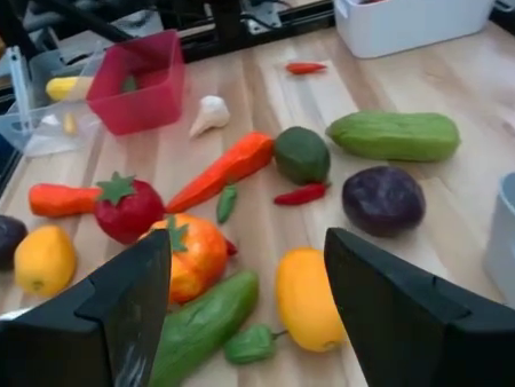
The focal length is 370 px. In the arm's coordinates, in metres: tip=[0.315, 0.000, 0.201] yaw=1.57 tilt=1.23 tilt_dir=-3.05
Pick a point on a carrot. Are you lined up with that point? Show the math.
Carrot: at (57, 202)
Spot straight below the gripper: below the image
Offset right in the image ~ -0.245 m
Offset up in the image ~ 0.242 m
Image right, in the arm's axes = (cos(yaw), sin(yaw)) = (cos(1.57), sin(1.57)) = (0.001, 1.000)
Image up, in the arm's axes = (-sin(yaw), cos(yaw)) = (-1.000, 0.001)
Move = offset right * image right + offset up * image up = -0.245 * (0.001, 1.000) + 0.242 * (-1.000, 0.001) = (-0.242, -0.245) m
New position = tip + move = (0.315, 0.000) + (-0.242, -0.245) = (0.073, -0.245) m
Distance to move = sqrt((-0.242)**2 + (-0.245)**2) = 0.344 m
Lined up (within 0.02 m)? 0.344 >= 0.02, so no
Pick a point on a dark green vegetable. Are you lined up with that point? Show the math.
Dark green vegetable: at (251, 346)
Spot straight below the gripper: below the image
Offset right in the image ~ -0.030 m
Offset up in the image ~ 0.057 m
Image right, in the arm's axes = (cos(yaw), sin(yaw)) = (cos(1.57), sin(1.57)) = (0.001, 1.000)
Image up, in the arm's axes = (-sin(yaw), cos(yaw)) = (-1.000, 0.001)
Move = offset right * image right + offset up * image up = -0.030 * (0.001, 1.000) + 0.057 * (-1.000, 0.001) = (-0.057, -0.030) m
New position = tip + move = (0.315, 0.000) + (-0.057, -0.030) = (0.258, -0.030) m
Distance to move = sqrt((-0.057)**2 + (-0.030)**2) = 0.064 m
Lined up (within 0.02 m)? 0.064 >= 0.02, so no
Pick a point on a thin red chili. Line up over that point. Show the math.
Thin red chili: at (309, 192)
Spot straight below the gripper: below the image
Offset right in the image ~ 0.039 m
Offset up in the image ~ 0.206 m
Image right, in the arm's axes = (cos(yaw), sin(yaw)) = (cos(1.57), sin(1.57)) = (0.001, 1.000)
Image up, in the arm's axes = (-sin(yaw), cos(yaw)) = (-1.000, 0.001)
Move = offset right * image right + offset up * image up = 0.039 * (0.001, 1.000) + 0.206 * (-1.000, 0.001) = (-0.206, 0.039) m
New position = tip + move = (0.315, 0.000) + (-0.206, 0.039) = (0.109, 0.039) m
Distance to move = sqrt((-0.206)**2 + 0.039**2) = 0.210 m
Already lined up (within 0.02 m)? 0.210 >= 0.02, so no
